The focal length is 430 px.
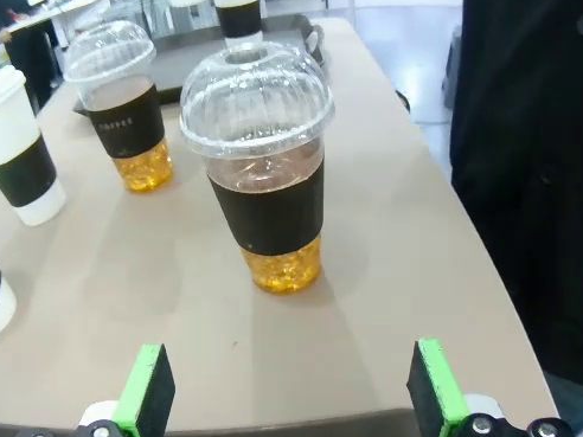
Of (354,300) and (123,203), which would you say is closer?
(354,300)

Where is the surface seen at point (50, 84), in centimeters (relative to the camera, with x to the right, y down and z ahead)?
(-155.5, -87.2, 238.4)

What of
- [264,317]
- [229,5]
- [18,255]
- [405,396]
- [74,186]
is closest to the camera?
[405,396]

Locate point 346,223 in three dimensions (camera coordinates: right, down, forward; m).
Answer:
(0.048, 0.004, 0.375)

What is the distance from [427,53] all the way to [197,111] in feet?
9.997

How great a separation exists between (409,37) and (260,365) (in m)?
3.381

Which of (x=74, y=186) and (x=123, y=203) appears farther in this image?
(x=74, y=186)

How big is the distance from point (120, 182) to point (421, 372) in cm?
43.3

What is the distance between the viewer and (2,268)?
0.385 meters

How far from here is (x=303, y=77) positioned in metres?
0.217

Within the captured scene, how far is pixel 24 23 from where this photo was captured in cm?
187.1

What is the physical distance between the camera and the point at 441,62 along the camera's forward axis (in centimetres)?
271.8

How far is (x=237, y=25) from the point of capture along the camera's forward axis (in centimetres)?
67.0

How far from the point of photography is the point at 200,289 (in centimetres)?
33.8

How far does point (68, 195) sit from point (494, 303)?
462mm

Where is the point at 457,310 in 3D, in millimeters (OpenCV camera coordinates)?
(121, 67, 292)

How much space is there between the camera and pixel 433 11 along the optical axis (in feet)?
12.079

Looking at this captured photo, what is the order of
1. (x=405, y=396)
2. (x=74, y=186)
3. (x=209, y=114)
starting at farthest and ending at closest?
1. (x=74, y=186)
2. (x=405, y=396)
3. (x=209, y=114)

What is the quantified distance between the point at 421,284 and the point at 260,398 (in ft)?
0.480

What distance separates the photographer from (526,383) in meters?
0.241

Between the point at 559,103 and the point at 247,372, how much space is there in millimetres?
305

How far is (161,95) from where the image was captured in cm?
58.8
